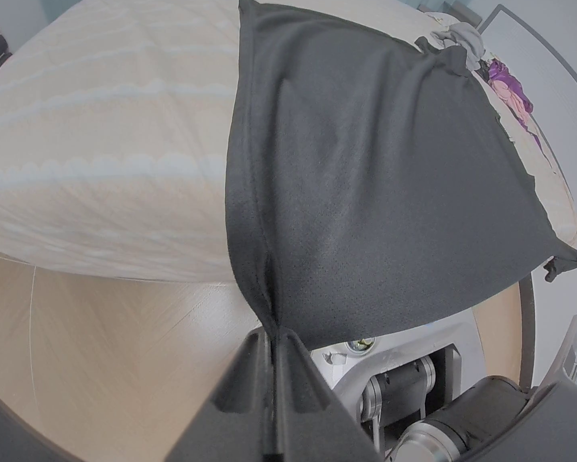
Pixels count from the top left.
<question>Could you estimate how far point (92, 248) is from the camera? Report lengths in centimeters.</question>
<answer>About 18.9 centimeters</answer>
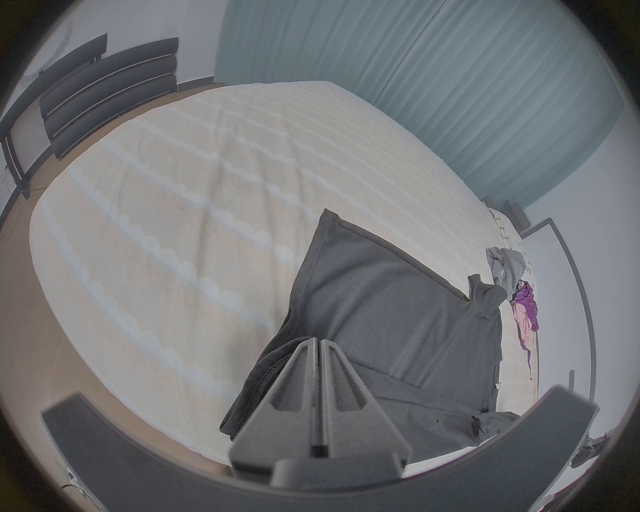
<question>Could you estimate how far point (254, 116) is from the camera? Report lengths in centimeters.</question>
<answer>About 30.7 centimeters</answer>
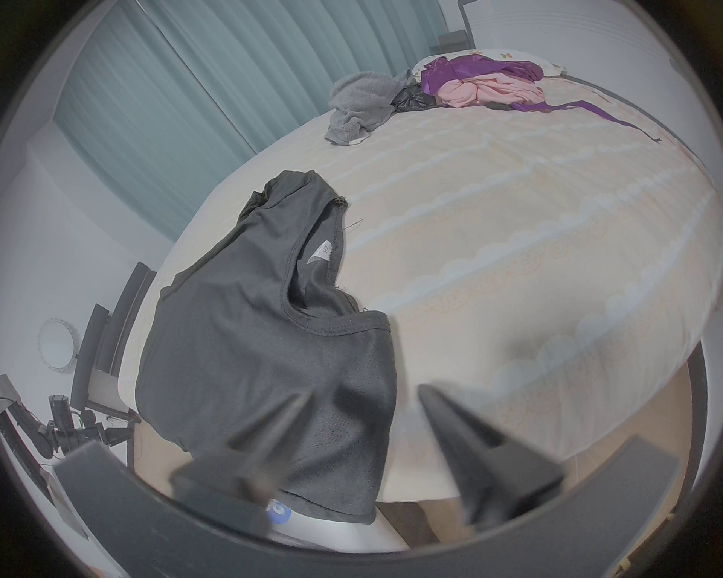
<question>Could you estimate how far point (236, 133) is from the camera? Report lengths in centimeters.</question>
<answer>About 110.3 centimeters</answer>
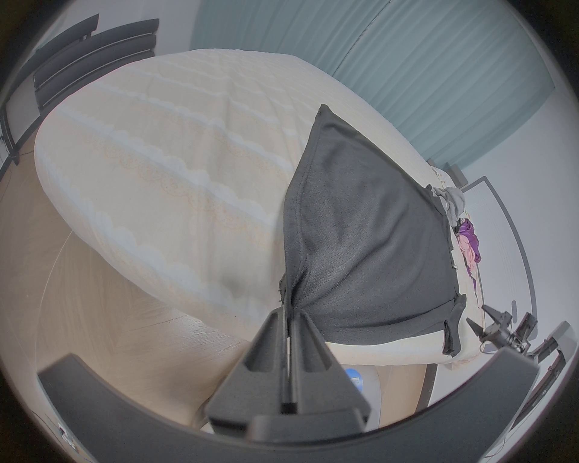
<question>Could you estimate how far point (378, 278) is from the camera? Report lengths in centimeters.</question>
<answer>About 16.0 centimeters</answer>
